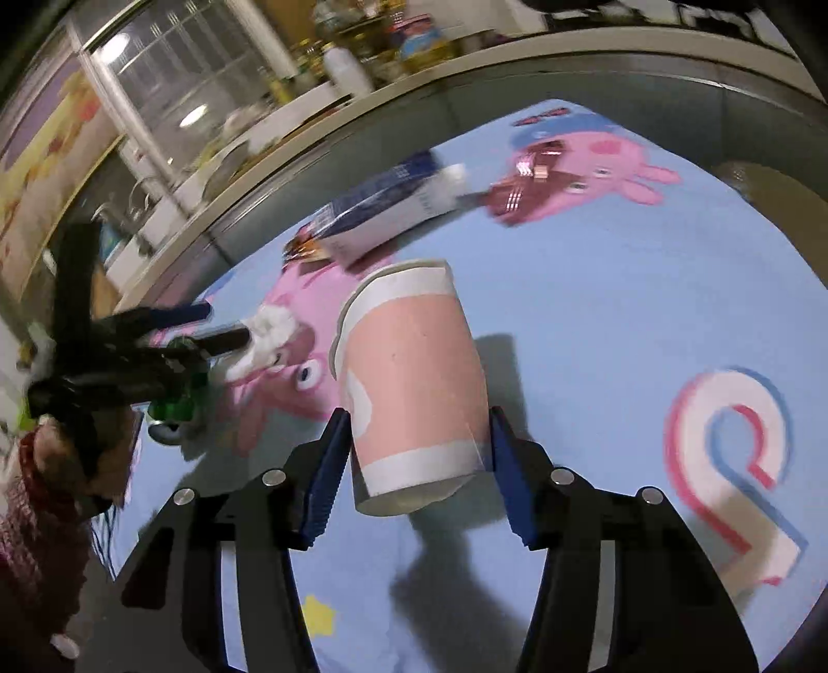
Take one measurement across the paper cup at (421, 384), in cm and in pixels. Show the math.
Physical size ~ 5.1 cm
Opposite edges: (342, 399), (482, 373)
Size in the image = sqrt((482 - 342)**2 + (399 - 373)**2) = 142 px
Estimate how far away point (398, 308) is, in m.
0.11
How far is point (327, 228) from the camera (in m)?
0.24
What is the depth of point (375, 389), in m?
0.10
